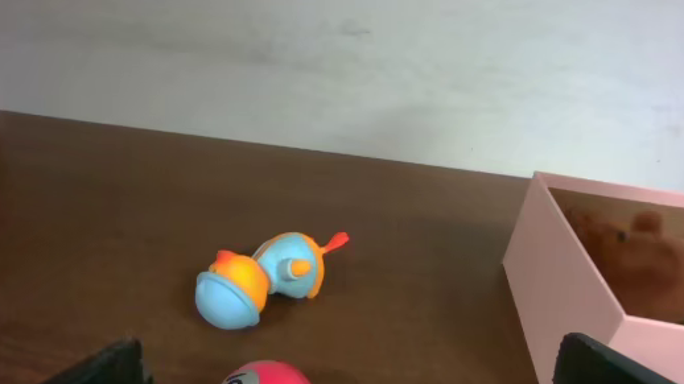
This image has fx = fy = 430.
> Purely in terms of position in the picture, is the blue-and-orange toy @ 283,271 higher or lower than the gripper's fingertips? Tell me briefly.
In the picture, the blue-and-orange toy @ 283,271 appears higher than the gripper's fingertips.
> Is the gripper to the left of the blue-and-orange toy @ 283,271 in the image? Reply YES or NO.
NO
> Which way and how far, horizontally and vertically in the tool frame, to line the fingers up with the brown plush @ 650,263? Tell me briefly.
The gripper should go 22.5 cm right and 10.9 cm down.
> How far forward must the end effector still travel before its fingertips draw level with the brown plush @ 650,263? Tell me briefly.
Something like 20.2 cm.
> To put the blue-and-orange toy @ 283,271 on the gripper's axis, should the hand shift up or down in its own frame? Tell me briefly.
Move down.
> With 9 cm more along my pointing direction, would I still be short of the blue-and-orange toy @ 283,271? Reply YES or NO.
YES
